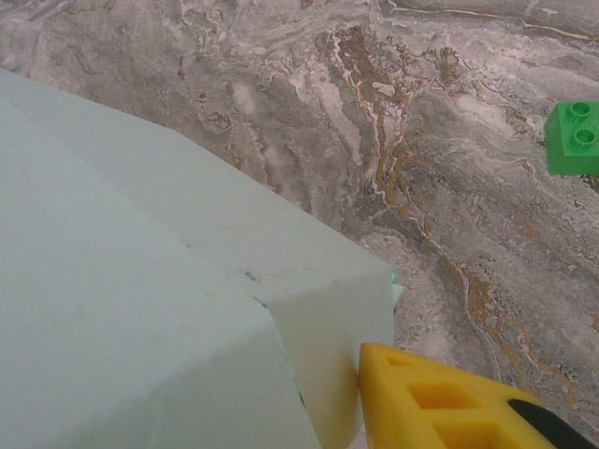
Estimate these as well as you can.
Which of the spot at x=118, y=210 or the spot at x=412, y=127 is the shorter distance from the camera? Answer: the spot at x=118, y=210
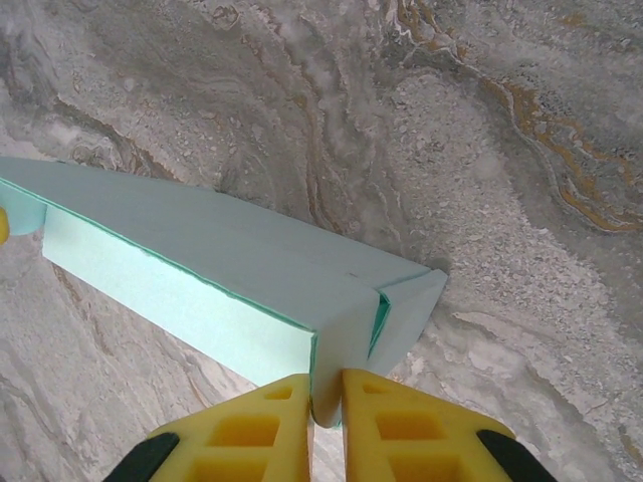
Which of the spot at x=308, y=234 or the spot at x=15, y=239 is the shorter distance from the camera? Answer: the spot at x=308, y=234
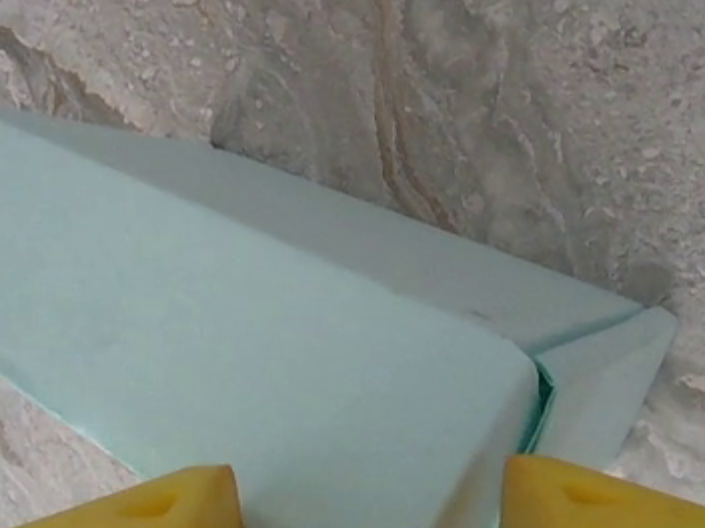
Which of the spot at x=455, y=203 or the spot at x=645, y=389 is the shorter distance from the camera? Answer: the spot at x=645, y=389
